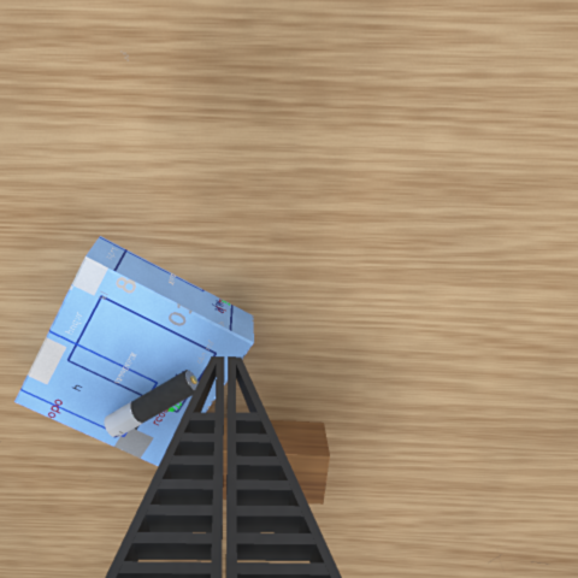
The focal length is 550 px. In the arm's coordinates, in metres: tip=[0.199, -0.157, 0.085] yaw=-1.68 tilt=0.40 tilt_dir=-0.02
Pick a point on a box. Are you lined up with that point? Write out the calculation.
Box: pixel (129, 347)
Where the gripper would land: (235, 237)
Gap right in the picture ≈ -0.043 m
Gap up in the picture ≈ -0.041 m
Picture right, in the arm's axes = (cos(yaw), sin(yaw)) = (cos(-1.68), sin(-1.68)) = (-0.109, -0.994)
Picture up, in the arm's axes = (-sin(yaw), cos(yaw)) = (0.994, -0.109)
Move = gap right × picture right + gap up × picture up = -0.043 × (-0.109, -0.994) + (-0.041) × (0.994, -0.109) = (-0.036, 0.047) m
New position = tip + move = (0.199, -0.157) + (-0.036, 0.047) = (0.163, -0.110) m
Distance to move = √((-0.036)² + 0.047²) = 0.059 m
Lined up (within 0.02 m)? 0.059 ≥ 0.02, so no
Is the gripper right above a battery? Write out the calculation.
Battery: pixel (151, 403)
Where the gripper would land: (235, 237)
Gap right in the picture ≈ -0.032 m
Gap up in the picture ≈ -0.062 m
Picture right, in the arm's axes = (cos(yaw), sin(yaw)) = (cos(-1.68), sin(-1.68)) = (-0.109, -0.994)
Picture up, in the arm's axes = (-sin(yaw), cos(yaw)) = (0.994, -0.109)
Move = gap right × picture right + gap up × picture up = -0.032 × (-0.109, -0.994) + (-0.062) × (0.994, -0.109) = (-0.058, 0.039) m
New position = tip + move = (0.199, -0.157) + (-0.058, 0.039) = (0.141, -0.118) m
Distance to move = √((-0.058)² + 0.039²) = 0.070 m
Lined up (within 0.02 m)? 0.070 ≥ 0.02, so no
